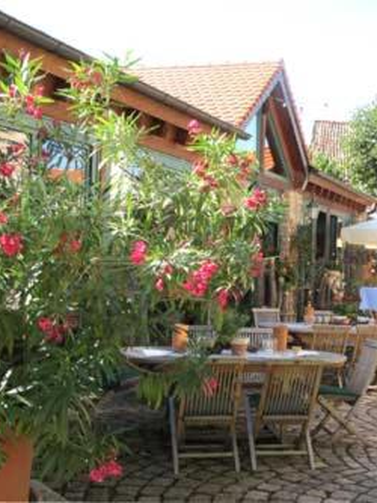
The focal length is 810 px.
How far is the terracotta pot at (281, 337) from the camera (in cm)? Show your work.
Opposite edges: (280, 324), (280, 351)
True span ≈ 21.9 cm
Span in the image = 351 − 324 = 27 px
Distance from the camera = focal length × true span / span in the image = 810 × 21.9 / 27 = 657.0 cm
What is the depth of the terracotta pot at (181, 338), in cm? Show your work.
Opposite edges: (181, 323), (178, 351)
True span ≈ 20.0 cm
Span in the image = √((181 − 178)² + (351 − 323)²) = 28 px
Distance from the camera = focal length × true span / span in the image = 810 × 20.0 / 28 = 578.6 cm
